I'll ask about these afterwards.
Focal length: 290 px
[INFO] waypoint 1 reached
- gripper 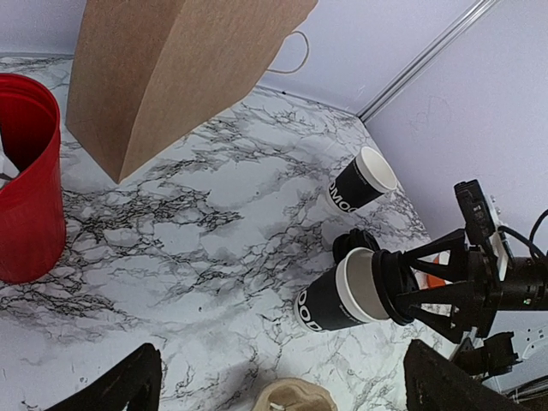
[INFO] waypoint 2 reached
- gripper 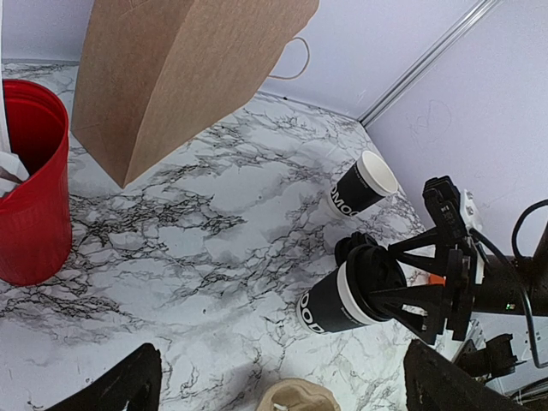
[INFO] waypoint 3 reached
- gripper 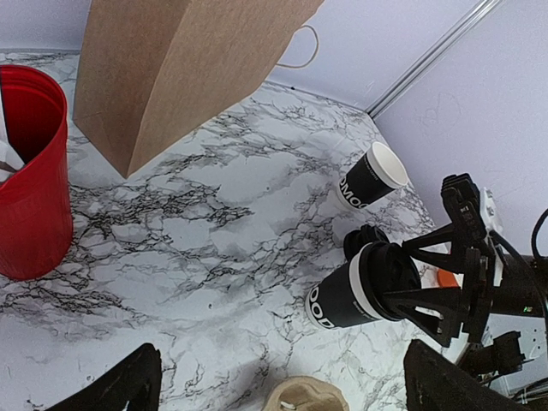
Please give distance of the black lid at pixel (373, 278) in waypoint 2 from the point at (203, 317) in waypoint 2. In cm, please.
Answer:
About 18.2 cm apart.
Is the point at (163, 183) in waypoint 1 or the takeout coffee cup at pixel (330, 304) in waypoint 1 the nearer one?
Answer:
The takeout coffee cup at pixel (330, 304) in waypoint 1 is closer.
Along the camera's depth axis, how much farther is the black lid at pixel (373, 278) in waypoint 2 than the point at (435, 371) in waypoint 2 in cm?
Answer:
Roughly 20.4 cm farther from the camera.
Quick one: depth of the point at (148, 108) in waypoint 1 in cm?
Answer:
Looks like 23.8 cm.
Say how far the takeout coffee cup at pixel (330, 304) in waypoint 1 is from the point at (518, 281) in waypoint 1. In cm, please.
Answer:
Around 19.9 cm, point to point.
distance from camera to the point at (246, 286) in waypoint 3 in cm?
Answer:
Looks like 32.4 cm.
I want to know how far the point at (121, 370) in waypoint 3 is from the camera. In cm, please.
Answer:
7.1 cm from the camera.
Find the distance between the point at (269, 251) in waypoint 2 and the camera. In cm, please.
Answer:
39.3 cm from the camera.
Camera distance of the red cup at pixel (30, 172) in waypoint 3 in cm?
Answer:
The camera is 11.4 cm from the red cup at pixel (30, 172) in waypoint 3.
